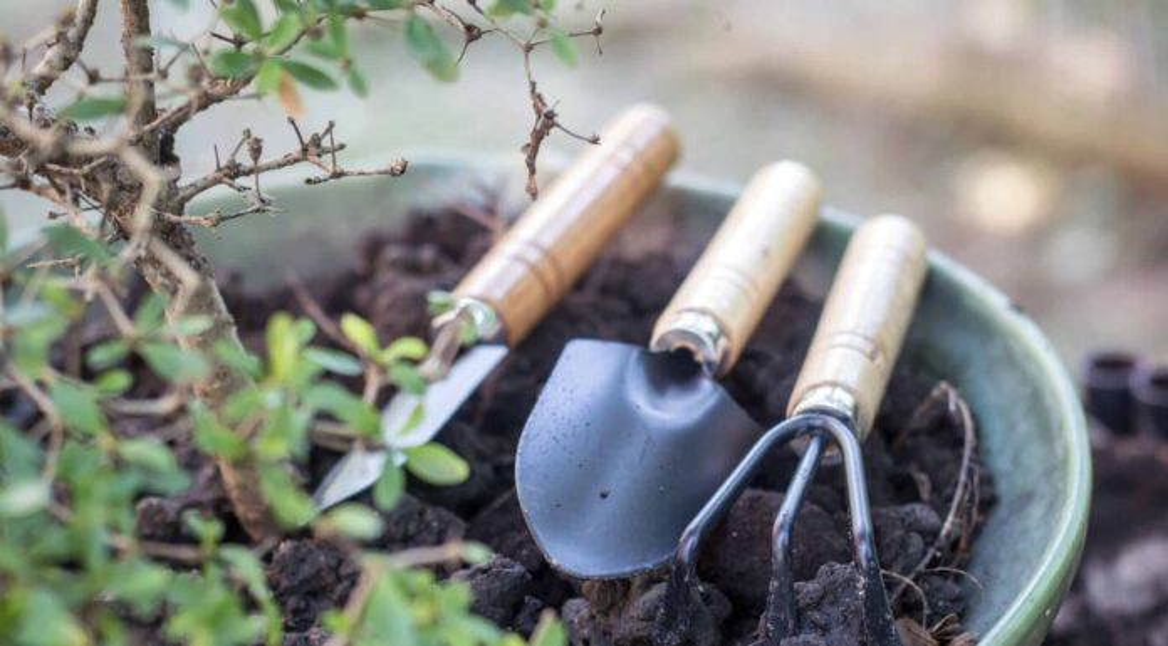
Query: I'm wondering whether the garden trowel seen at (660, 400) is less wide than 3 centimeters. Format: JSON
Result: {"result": false}
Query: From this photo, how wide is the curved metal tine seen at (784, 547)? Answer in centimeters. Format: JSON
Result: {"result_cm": 0.6}
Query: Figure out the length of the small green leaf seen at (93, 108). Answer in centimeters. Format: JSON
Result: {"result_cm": 1.8}
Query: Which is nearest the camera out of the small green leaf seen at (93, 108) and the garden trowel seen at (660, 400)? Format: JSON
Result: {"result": "small green leaf"}
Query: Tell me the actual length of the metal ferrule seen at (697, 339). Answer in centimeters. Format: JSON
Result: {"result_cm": 2.3}
